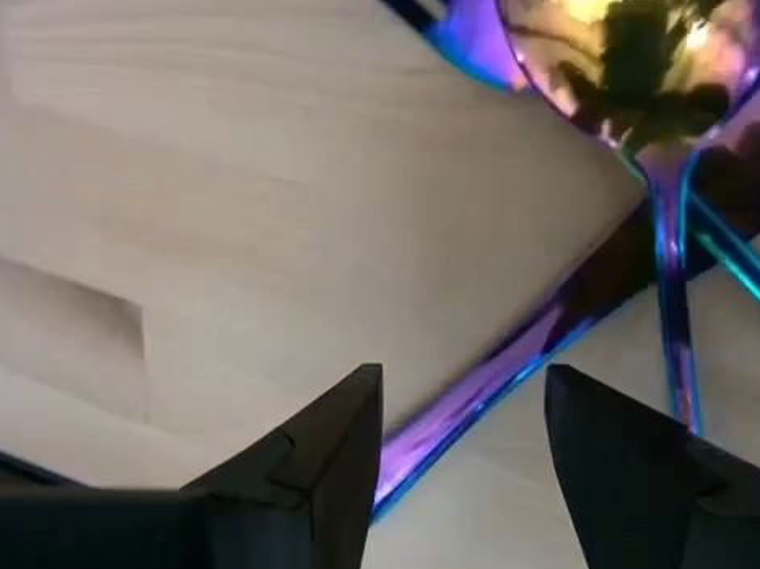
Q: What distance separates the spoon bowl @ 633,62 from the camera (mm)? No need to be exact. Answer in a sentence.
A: The camera is 81 mm from the spoon bowl @ 633,62.
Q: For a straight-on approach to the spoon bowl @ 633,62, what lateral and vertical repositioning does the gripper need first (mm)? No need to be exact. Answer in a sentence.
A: Move the gripper 23 mm to the right and 60 mm up.
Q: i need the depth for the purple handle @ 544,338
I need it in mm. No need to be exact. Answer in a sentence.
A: It's 115 mm away.
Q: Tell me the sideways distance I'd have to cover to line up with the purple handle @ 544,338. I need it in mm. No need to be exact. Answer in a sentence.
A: It's 18 mm to the right.
